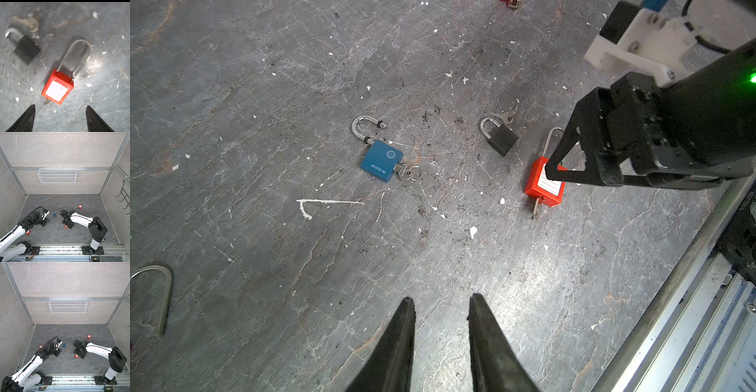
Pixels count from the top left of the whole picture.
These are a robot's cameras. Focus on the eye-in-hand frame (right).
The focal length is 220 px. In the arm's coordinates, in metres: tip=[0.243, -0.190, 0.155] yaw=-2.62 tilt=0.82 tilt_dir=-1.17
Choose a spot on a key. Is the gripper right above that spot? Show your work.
Key: at (410, 173)
Going straight down, the gripper lands at: (422, 288)
Error right in the picture ≈ -0.018 m
Error up in the picture ≈ 0.117 m
Picture right, in the arm's axes = (cos(yaw), sin(yaw)) = (cos(-2.62), sin(-2.62)) = (-0.867, -0.498)
Picture up, in the arm's axes = (-sin(yaw), cos(yaw)) = (0.498, -0.867)
Move = error right × picture right + error up × picture up = -0.018 × (-0.867, -0.498) + 0.117 × (0.498, -0.867) = (0.074, -0.092) m
Target = tip + move = (0.243, -0.190) + (0.074, -0.092) = (0.317, -0.282) m
Distance to move = √(0.074² + (-0.092)²) = 0.118 m
Lined up (within 0.02 m)? 0.118 ≥ 0.02, so no
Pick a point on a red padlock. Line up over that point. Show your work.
Red padlock: at (544, 186)
Going straight down, the gripper lands at: (422, 288)
Error right in the picture ≈ 0.139 m
Error up in the picture ≈ 0.101 m
Picture right, in the arm's axes = (cos(yaw), sin(yaw)) = (cos(-2.62), sin(-2.62)) = (-0.867, -0.498)
Picture up, in the arm's axes = (-sin(yaw), cos(yaw)) = (0.498, -0.867)
Move = error right × picture right + error up × picture up = 0.139 × (-0.867, -0.498) + 0.101 × (0.498, -0.867) = (-0.070, -0.157) m
Target = tip + move = (0.243, -0.190) + (-0.070, -0.157) = (0.173, -0.347) m
Distance to move = √((-0.070)² + (-0.157)²) = 0.172 m
Lined up before moving (within 0.02 m)? 0.172 ≥ 0.02, so no
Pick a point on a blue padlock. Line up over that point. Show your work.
Blue padlock: at (381, 159)
Going straight down, the gripper lands at: (422, 288)
Error right in the picture ≈ -0.050 m
Error up in the picture ≈ 0.127 m
Picture right, in the arm's axes = (cos(yaw), sin(yaw)) = (cos(-2.62), sin(-2.62)) = (-0.867, -0.498)
Picture up, in the arm's axes = (-sin(yaw), cos(yaw)) = (0.498, -0.867)
Move = error right × picture right + error up × picture up = -0.050 × (-0.867, -0.498) + 0.127 × (0.498, -0.867) = (0.107, -0.085) m
Target = tip + move = (0.243, -0.190) + (0.107, -0.085) = (0.350, -0.275) m
Distance to move = √(0.107² + (-0.085)²) = 0.137 m
Lined up before moving (within 0.02 m)? 0.137 ≥ 0.02, so no
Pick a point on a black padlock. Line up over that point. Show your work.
Black padlock: at (503, 139)
Going straight down, the gripper lands at: (422, 288)
Error right in the picture ≈ 0.099 m
Error up in the picture ≈ 0.164 m
Picture right, in the arm's axes = (cos(yaw), sin(yaw)) = (cos(-2.62), sin(-2.62)) = (-0.867, -0.498)
Picture up, in the arm's axes = (-sin(yaw), cos(yaw)) = (0.498, -0.867)
Move = error right × picture right + error up × picture up = 0.099 × (-0.867, -0.498) + 0.164 × (0.498, -0.867) = (-0.004, -0.191) m
Target = tip + move = (0.243, -0.190) + (-0.004, -0.191) = (0.239, -0.381) m
Distance to move = √((-0.004)² + (-0.191)²) = 0.191 m
Lined up before moving (within 0.02 m)? 0.191 ≥ 0.02, so no
